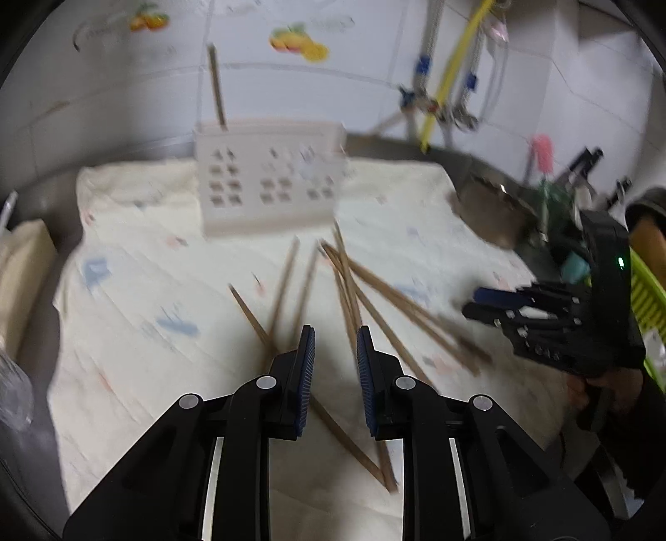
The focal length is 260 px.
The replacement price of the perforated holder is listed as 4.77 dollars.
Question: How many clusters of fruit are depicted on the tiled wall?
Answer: Two clusters

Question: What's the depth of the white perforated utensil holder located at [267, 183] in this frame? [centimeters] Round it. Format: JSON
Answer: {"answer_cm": 28}

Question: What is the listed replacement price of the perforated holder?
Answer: 4.77 dollars

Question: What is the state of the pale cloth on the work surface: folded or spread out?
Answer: The pale cloth is spread out across the work surface.

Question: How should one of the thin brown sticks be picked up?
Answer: Grip it gently near its middle.

